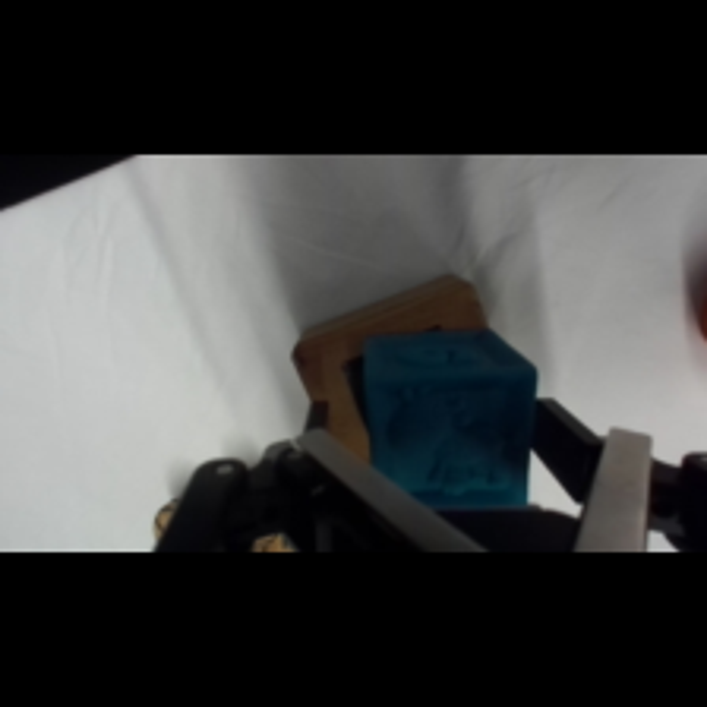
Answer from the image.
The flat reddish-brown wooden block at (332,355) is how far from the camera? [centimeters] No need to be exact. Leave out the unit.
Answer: 17
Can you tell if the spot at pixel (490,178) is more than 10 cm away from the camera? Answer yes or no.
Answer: Yes
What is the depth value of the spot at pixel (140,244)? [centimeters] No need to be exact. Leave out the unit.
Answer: 20
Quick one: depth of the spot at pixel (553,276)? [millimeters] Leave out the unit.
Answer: 192
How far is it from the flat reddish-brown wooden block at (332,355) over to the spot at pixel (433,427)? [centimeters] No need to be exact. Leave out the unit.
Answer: 6
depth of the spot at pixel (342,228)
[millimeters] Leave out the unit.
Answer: 190
